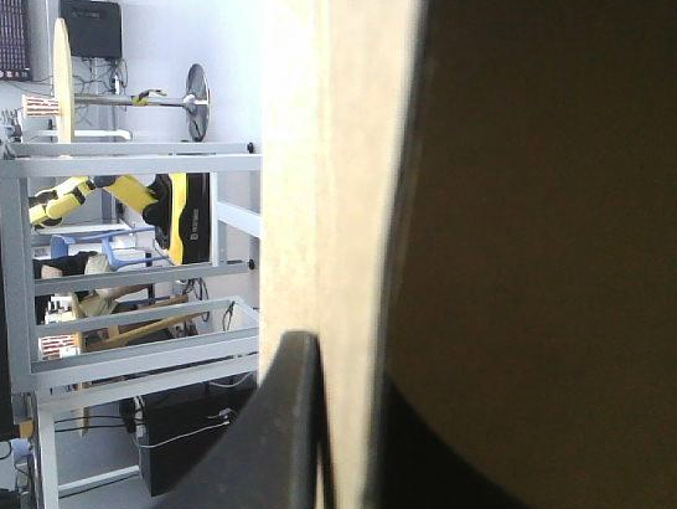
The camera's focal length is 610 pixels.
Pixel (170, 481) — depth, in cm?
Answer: 236.7 centimeters
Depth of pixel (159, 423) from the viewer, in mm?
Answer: 2279 millimeters
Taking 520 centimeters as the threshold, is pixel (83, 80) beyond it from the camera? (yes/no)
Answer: no
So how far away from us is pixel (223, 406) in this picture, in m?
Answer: 2.390 meters
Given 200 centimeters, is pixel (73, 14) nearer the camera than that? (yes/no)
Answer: no
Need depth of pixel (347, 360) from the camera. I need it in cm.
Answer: 10.2 centimeters
